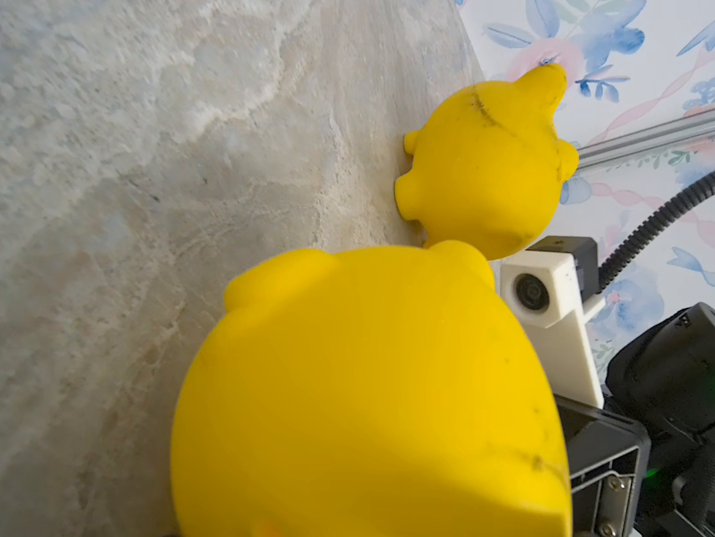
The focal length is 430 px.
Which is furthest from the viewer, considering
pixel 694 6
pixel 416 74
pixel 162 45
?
pixel 694 6

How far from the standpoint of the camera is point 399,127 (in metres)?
0.314

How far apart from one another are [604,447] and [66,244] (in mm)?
205

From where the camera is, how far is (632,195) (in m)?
0.789

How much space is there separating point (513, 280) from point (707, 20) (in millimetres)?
649

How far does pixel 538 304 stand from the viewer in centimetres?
21.0

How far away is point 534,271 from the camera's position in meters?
0.206

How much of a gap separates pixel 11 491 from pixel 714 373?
297 millimetres

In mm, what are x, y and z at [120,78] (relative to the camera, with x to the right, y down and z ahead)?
(-67, -50, 131)

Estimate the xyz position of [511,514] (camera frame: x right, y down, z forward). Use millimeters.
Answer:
(28, 42, 73)

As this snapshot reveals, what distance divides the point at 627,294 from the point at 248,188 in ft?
2.597

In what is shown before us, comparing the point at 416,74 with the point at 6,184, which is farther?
the point at 416,74

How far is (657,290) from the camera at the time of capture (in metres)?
0.726

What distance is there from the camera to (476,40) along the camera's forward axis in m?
0.641

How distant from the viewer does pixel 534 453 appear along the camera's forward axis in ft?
0.261

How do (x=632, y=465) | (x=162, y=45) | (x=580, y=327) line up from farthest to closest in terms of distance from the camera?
(x=580, y=327) → (x=632, y=465) → (x=162, y=45)

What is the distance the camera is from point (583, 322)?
0.682 feet

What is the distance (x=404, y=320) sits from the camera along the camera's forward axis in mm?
85

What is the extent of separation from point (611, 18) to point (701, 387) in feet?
1.859

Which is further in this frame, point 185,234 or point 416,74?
point 416,74

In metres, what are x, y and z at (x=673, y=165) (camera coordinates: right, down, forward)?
(0.577, -0.173, 0.765)

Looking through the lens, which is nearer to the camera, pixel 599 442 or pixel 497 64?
pixel 599 442

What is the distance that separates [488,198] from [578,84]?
1.919 ft
